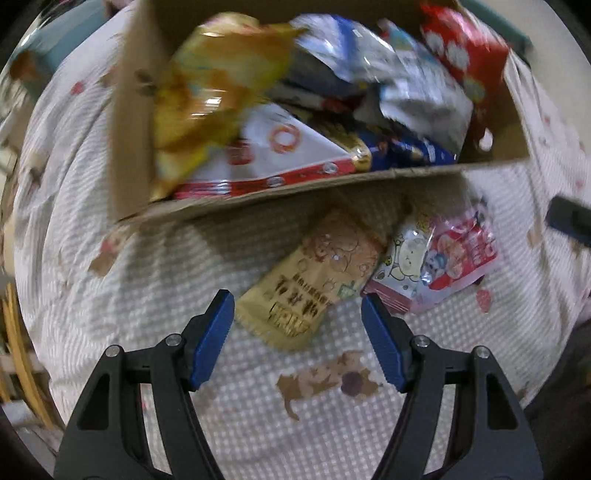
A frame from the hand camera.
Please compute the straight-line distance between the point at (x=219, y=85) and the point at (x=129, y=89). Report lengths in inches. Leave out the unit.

2.3

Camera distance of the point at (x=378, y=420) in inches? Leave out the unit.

4.8

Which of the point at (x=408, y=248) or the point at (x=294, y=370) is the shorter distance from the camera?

point at (x=294, y=370)

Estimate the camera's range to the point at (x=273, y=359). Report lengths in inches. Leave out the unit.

5.2

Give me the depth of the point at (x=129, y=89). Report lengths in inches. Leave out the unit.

3.0

